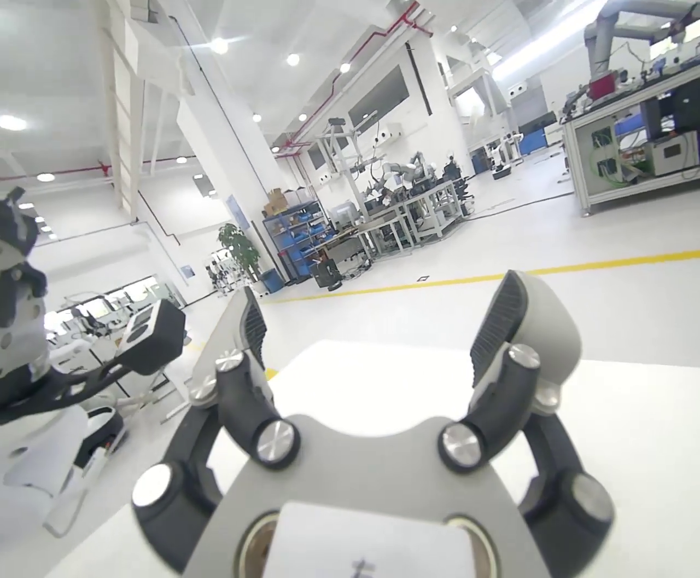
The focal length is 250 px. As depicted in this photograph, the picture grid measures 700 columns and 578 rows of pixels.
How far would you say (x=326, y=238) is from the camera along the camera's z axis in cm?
506.1

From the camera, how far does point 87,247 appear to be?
5.247m

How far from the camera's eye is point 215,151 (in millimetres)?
4503

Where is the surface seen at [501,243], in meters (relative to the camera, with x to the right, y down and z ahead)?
(1.463, -0.303, 2.716)

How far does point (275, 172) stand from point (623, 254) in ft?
18.417

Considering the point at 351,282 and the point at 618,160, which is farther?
the point at 351,282

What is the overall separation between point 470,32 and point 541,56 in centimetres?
158.6

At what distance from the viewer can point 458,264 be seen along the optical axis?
8.828 feet

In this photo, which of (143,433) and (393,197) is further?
(393,197)

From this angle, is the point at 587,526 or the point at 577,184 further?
the point at 577,184

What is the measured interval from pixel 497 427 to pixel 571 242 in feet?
8.596

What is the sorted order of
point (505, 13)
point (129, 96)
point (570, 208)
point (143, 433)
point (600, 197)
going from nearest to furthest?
point (143, 433)
point (600, 197)
point (570, 208)
point (129, 96)
point (505, 13)

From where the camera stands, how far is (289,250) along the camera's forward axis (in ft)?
16.836

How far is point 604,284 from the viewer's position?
1.435 metres

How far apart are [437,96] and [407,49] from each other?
48.05 inches

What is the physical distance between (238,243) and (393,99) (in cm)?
513.6

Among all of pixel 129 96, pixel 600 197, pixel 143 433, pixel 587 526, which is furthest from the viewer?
pixel 129 96

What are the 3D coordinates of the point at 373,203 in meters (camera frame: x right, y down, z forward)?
(0.051, -1.245, 4.539)

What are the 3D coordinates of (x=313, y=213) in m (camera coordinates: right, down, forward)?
(-1.258, -1.254, 5.346)

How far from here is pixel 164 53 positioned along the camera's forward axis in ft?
11.844

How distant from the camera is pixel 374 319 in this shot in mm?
2315

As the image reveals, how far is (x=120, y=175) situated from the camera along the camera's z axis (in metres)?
5.652

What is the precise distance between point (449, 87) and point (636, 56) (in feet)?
14.139
